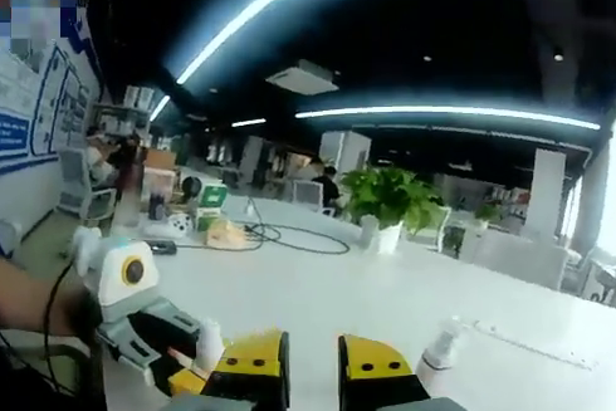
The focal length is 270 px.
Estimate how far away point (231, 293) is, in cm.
43.7
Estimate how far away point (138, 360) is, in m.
0.142
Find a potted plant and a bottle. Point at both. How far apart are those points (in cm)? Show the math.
Potted plant: at (389, 194), depth ≈ 86.7 cm
Bottle: at (439, 357), depth ≈ 19.7 cm
Difference across the image ≈ 21.4 cm
Depth difference = 86.7 - 19.7 = 67.0 cm
Straight-line distance = sqrt(difference across the image^2 + depth difference^2) = sqrt(21.4^2 + 67.0^2) = 70.3 cm
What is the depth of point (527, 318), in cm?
47.4
